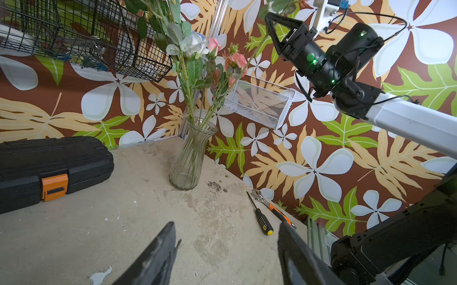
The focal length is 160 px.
depth of the vase: 50 cm
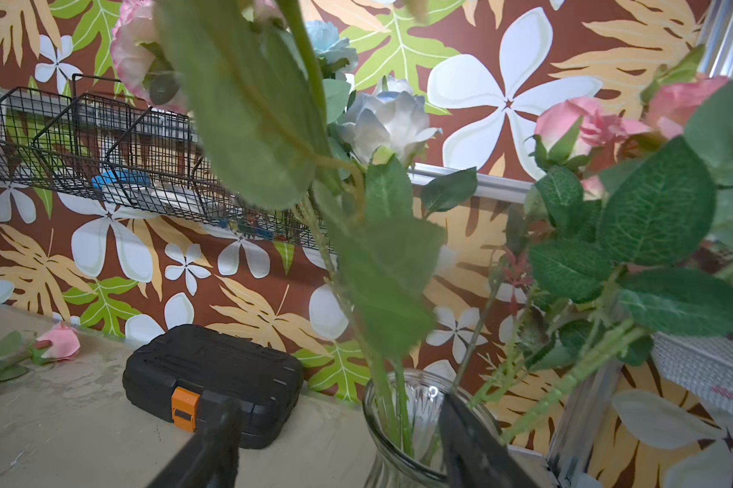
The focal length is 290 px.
depth of the black case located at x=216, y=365: 44 cm
